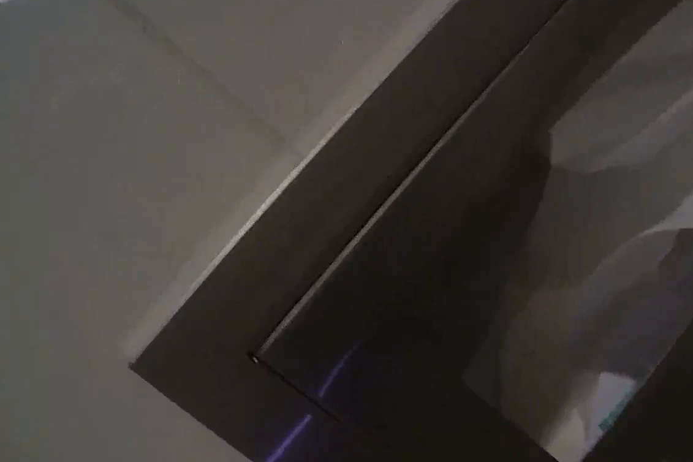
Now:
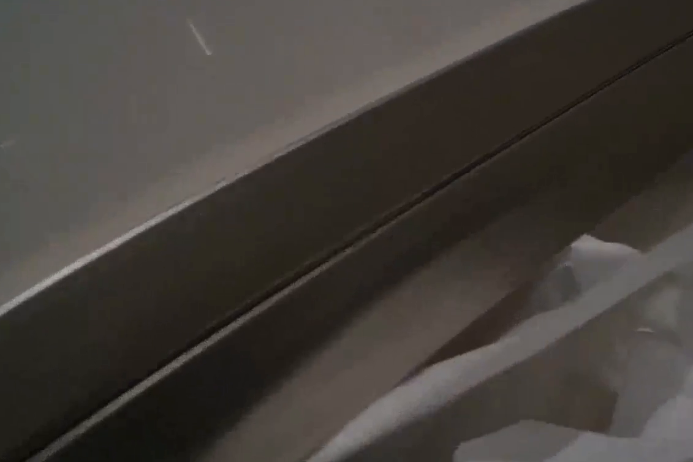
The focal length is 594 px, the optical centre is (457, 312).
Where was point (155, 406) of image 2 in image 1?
[431, 174]
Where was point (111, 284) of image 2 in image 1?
[385, 104]
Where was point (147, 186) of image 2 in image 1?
[385, 39]
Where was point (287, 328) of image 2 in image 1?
[497, 109]
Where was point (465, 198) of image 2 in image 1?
out of view
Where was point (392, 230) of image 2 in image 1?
[551, 24]
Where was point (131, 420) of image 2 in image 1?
[419, 185]
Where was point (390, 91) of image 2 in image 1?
out of view
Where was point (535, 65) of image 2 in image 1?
out of view
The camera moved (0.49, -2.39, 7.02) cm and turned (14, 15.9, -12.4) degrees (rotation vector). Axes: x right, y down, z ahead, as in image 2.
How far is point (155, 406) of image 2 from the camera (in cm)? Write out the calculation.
Match in image 1: (431, 174)
Lens distortion: too large to triangulate
Estimated depth ≈ 11.6 cm
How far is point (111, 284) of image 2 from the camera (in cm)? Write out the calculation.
Match in image 1: (385, 104)
Lens distortion: too large to triangulate
Estimated depth ≈ 11.4 cm
